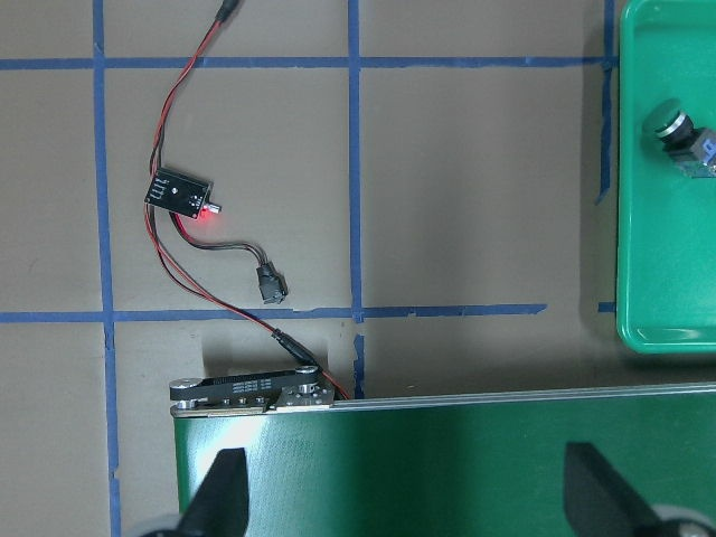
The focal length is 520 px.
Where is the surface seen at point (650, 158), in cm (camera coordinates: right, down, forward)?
(28.1, -10.9, 50.3)

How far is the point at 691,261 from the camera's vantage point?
0.509 m

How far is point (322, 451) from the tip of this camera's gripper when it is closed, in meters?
0.295

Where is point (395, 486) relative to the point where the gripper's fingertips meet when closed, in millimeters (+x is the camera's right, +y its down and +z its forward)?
(17, 125, 278)

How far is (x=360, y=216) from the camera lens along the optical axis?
49.9 centimetres

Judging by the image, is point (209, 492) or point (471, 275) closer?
point (209, 492)

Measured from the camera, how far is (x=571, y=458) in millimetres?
140

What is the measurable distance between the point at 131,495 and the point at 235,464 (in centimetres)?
45.1

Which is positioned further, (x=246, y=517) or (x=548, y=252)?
(x=548, y=252)

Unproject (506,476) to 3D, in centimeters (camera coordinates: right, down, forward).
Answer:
(12.4, 17.5, 44.2)

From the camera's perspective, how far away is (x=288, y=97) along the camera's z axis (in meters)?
0.491

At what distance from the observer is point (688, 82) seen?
500 millimetres

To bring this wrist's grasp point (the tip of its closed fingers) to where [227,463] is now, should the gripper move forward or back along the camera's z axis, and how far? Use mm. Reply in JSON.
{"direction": "back", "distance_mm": 26}

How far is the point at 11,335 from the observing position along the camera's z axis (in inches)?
19.48

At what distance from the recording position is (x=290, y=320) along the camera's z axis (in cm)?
50.2

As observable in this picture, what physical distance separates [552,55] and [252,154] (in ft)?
0.991

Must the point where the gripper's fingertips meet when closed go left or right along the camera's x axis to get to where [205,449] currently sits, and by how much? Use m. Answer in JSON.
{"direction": "left", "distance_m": 0.142}

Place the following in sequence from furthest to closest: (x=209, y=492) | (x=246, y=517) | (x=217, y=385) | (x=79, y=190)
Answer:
1. (x=79, y=190)
2. (x=217, y=385)
3. (x=246, y=517)
4. (x=209, y=492)

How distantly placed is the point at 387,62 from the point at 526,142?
15.4 cm

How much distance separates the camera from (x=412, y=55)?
493 mm

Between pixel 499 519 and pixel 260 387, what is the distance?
0.234 metres

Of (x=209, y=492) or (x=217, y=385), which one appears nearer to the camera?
(x=209, y=492)

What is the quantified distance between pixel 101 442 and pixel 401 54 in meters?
0.472

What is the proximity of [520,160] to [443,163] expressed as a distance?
0.075 meters

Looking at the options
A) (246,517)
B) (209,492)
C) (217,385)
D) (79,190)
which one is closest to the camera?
(209,492)

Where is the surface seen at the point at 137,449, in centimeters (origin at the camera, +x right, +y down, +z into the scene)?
(-21.8, 17.4, 50.4)

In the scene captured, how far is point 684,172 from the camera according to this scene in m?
0.503
